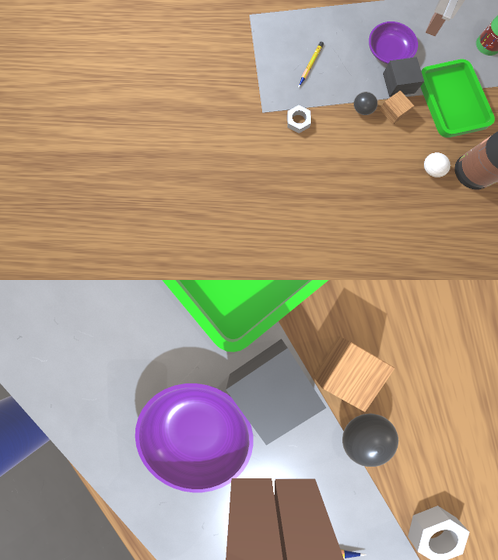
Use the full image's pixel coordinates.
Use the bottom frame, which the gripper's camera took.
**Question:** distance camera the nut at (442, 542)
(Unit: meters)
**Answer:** Roughly 0.318 m.

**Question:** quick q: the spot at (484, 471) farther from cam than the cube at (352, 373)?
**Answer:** Yes.

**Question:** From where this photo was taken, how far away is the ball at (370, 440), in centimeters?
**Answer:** Its depth is about 25.3 cm.

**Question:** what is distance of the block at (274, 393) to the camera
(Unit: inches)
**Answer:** I'd say 9.2 in.

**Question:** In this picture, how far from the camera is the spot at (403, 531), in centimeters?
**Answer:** Depth: 32.4 cm.

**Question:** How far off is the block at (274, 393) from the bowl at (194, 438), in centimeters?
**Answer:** Roughly 8.8 cm in a straight line.

